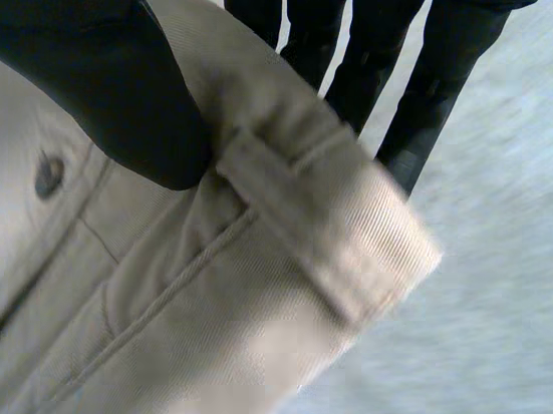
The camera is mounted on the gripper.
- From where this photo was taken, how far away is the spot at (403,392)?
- approx. 24 inches
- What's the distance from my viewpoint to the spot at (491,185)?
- approx. 24 inches
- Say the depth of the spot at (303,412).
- approx. 26 inches
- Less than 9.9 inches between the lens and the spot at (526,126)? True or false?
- false
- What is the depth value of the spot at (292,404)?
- approx. 26 inches
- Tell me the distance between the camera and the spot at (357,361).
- approx. 25 inches
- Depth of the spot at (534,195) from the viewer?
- approx. 23 inches
